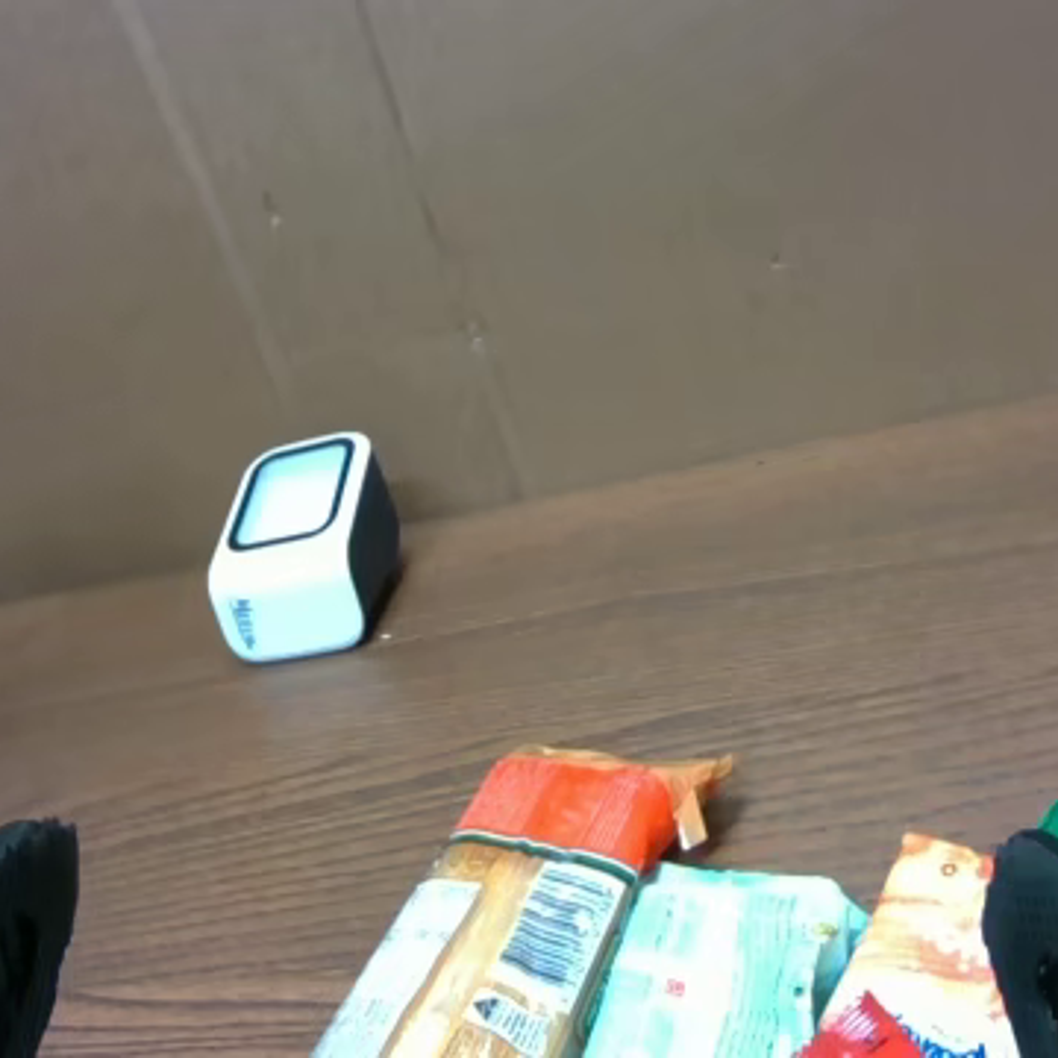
If the photo were rotated 90 degrees clockwise, would the barcode at (553, 944) appear below or above the teal packet at (736, 944)?
above
Loading items starting from the right side of the image, is the barcode at (553, 944) loaded before or after the teal packet at (736, 944)?
after
